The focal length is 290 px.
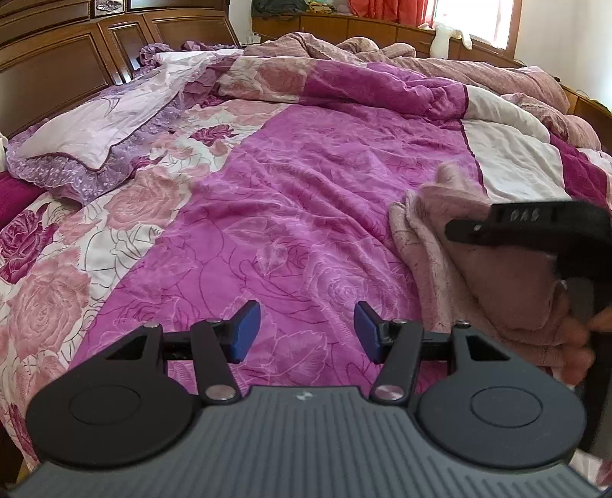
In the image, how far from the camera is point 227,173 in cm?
37.1

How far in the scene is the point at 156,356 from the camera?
0.235 ft

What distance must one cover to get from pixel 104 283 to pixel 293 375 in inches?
7.54

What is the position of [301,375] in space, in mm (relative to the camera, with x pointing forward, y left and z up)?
(183, 3, -93)

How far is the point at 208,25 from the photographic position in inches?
46.74

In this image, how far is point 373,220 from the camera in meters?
0.30

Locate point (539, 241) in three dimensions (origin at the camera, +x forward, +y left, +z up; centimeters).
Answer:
(13.0, -14.0, -0.1)

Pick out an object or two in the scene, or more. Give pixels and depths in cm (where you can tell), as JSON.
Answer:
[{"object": "magenta quilt", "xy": [306, 215], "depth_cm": 31.7}, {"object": "headboard", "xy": [57, 65]}]

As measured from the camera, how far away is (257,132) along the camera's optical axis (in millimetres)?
500

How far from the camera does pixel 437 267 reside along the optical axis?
0.21 m

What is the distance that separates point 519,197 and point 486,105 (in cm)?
32.5

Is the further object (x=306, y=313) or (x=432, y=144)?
(x=432, y=144)

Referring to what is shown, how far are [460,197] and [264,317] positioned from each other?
18.3 cm

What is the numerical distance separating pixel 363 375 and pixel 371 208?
0.20m

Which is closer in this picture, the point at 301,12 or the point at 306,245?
the point at 306,245

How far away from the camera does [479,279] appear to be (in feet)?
0.60

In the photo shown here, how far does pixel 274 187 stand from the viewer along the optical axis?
14.17 inches
